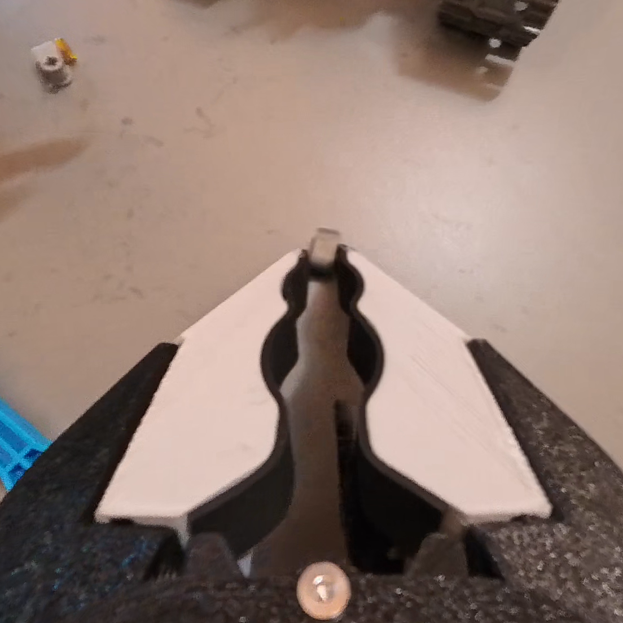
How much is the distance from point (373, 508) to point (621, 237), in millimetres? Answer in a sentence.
The real-world distance between point (373, 508) and point (621, 237) is approximately 145 millimeters.
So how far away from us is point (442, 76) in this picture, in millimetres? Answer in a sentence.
From where the picture was taken, point (442, 76) is about 174 millimeters away.
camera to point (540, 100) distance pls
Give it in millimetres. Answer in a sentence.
From the viewpoint of this photo, point (540, 100) is 172 millimeters away.
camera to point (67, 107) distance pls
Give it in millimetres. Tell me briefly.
The camera depth at point (67, 107) is 169 millimeters.
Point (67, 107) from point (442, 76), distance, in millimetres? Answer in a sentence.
A string stretched from point (67, 107) to point (442, 76) would measure 142 millimeters.
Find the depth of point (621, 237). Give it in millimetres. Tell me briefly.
Along the camera's viewing axis, point (621, 237) is 159 millimeters out.
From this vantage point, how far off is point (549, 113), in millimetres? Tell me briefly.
The range from the camera to point (549, 113) is 170 millimeters.
